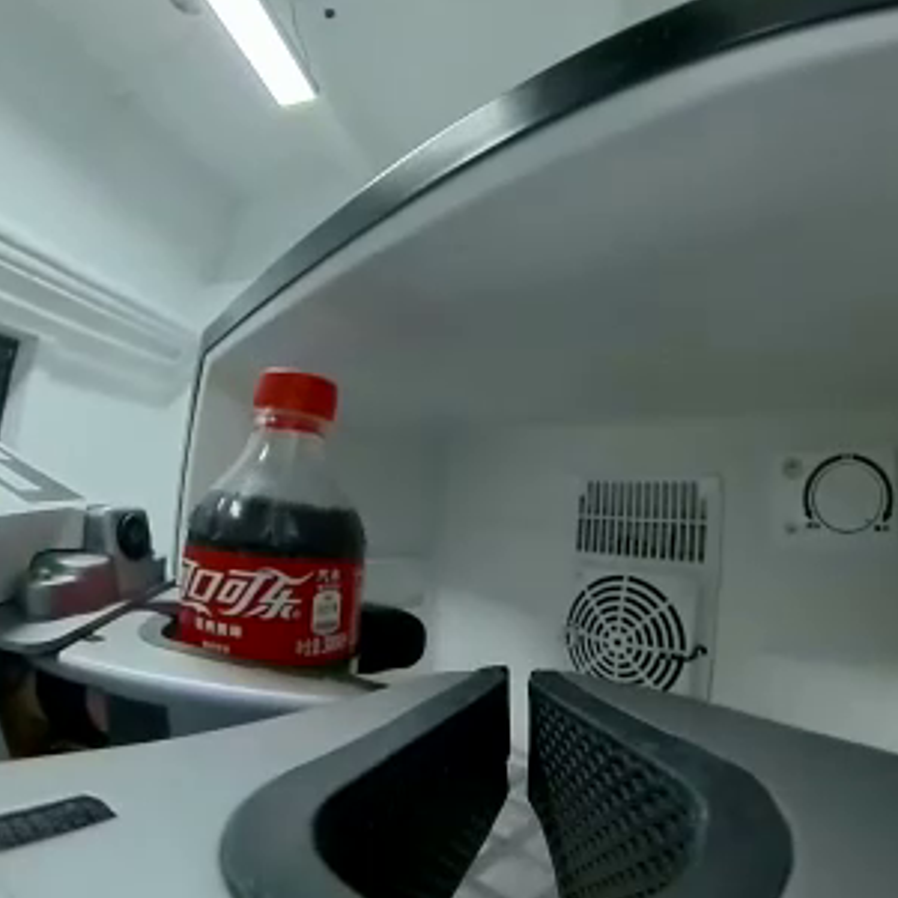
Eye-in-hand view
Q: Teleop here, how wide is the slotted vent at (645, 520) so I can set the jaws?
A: 4.7 centimeters
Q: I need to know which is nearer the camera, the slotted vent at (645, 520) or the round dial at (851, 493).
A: the round dial
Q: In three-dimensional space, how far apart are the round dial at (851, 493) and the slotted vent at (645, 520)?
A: 11.5 centimeters
